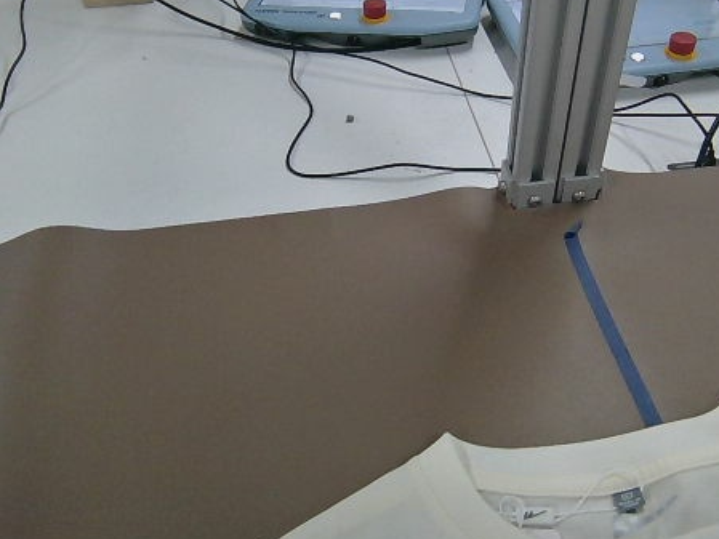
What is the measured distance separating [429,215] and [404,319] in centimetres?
10.1

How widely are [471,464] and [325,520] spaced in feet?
0.262

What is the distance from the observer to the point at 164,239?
0.528m

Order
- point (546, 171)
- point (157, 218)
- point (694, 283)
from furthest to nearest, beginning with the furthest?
point (157, 218) > point (546, 171) > point (694, 283)

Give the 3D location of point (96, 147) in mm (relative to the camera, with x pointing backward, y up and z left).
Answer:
(-797, 128, 275)

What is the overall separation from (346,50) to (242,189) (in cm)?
27.5

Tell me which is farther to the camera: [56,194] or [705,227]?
[56,194]

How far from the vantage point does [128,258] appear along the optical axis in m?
0.517

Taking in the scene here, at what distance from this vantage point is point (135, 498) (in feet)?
1.271

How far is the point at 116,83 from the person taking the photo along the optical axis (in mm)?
887

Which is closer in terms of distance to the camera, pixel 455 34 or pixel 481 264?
pixel 481 264

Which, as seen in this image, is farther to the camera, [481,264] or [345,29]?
[345,29]

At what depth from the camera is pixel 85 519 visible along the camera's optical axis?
382 millimetres

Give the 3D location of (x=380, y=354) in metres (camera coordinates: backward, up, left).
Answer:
(-0.444, -0.051, -0.013)

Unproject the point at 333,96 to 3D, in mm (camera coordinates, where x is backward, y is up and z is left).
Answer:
(-846, 197, 29)

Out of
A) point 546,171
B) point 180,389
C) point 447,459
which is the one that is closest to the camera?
point 447,459

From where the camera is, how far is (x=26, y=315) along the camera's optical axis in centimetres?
48.5

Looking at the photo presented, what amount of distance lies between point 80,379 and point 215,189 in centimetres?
32.6

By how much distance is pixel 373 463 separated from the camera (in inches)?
15.45

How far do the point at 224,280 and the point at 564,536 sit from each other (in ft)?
0.871

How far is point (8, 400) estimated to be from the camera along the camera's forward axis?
437 mm

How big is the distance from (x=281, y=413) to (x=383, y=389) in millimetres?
59

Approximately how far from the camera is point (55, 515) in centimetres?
38.4
